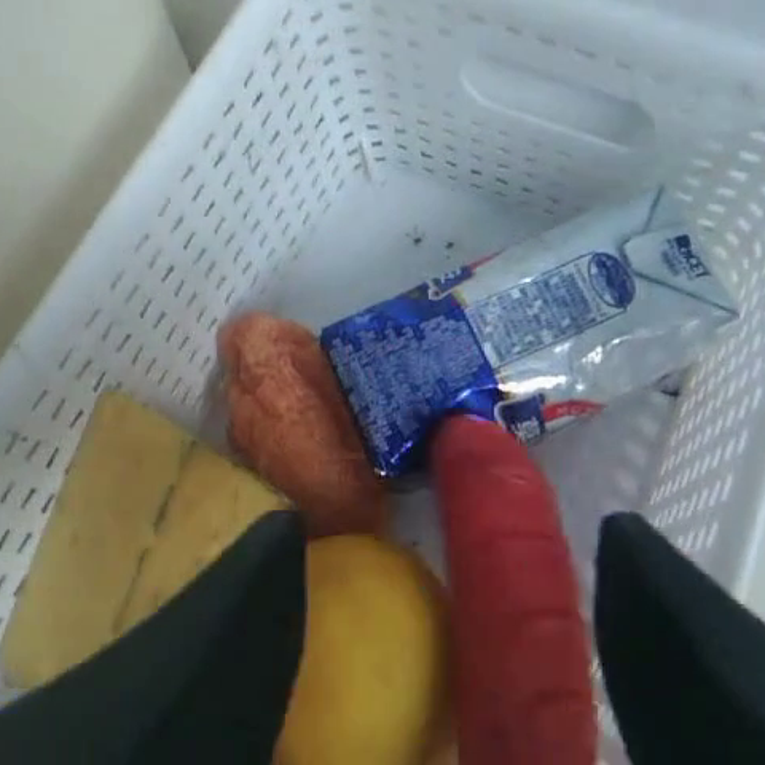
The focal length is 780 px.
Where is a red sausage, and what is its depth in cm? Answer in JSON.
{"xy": [534, 620], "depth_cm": 14.5}
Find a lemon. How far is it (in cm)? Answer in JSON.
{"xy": [367, 705], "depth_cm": 16.4}
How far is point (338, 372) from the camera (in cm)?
19.6
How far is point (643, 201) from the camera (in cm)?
20.9
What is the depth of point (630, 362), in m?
0.197
